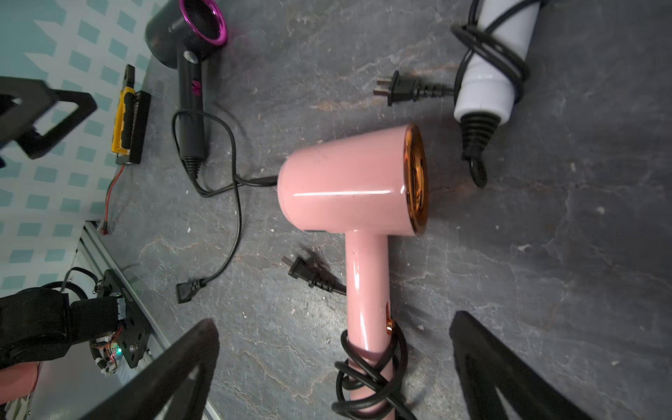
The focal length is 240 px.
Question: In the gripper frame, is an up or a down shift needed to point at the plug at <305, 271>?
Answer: down

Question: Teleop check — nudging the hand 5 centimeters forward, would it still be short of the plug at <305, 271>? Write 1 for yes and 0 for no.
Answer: 1

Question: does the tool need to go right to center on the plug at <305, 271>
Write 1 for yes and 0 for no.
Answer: 0

